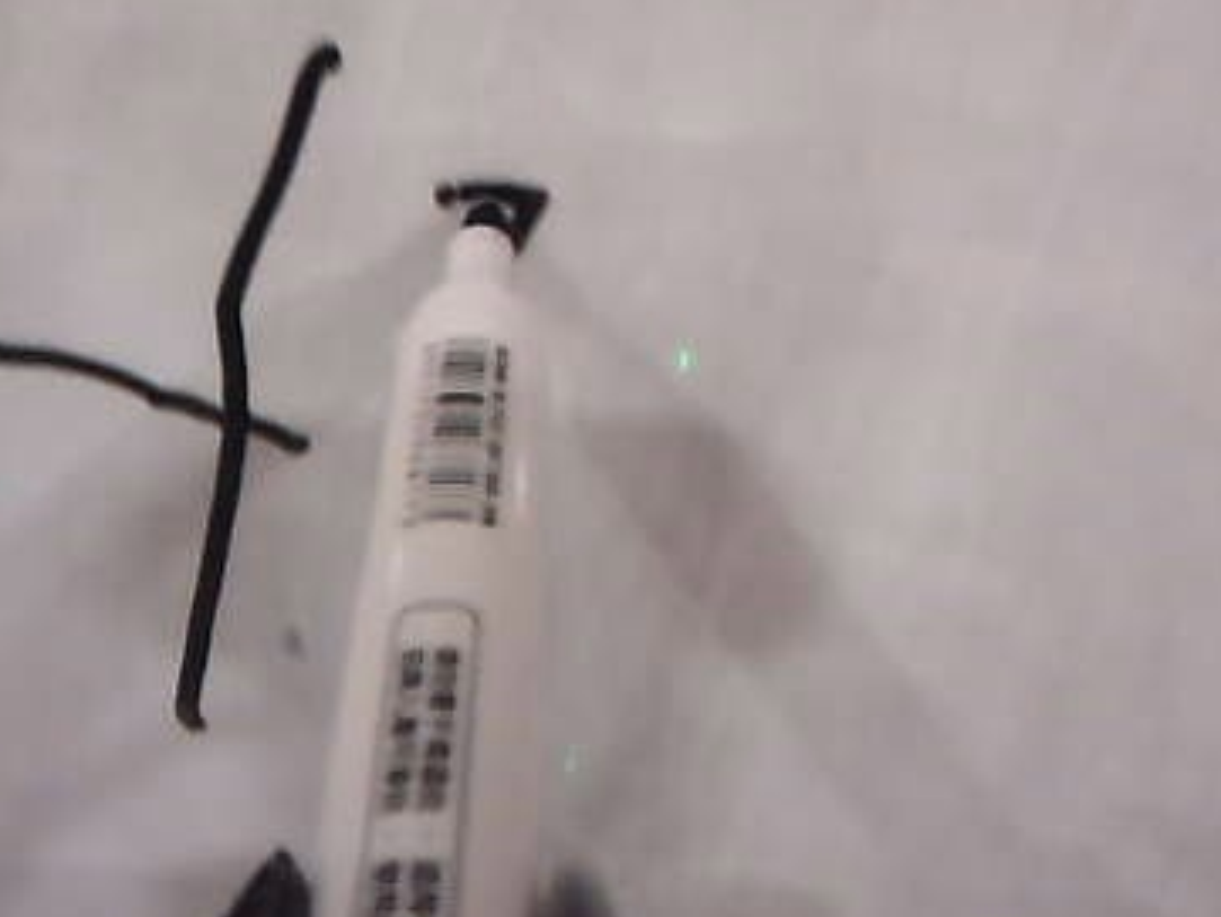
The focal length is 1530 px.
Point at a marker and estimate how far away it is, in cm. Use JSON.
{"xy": [438, 759], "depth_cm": 9.9}
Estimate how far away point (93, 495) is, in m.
0.182
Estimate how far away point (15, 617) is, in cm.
18.9
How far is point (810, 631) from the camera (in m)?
0.179
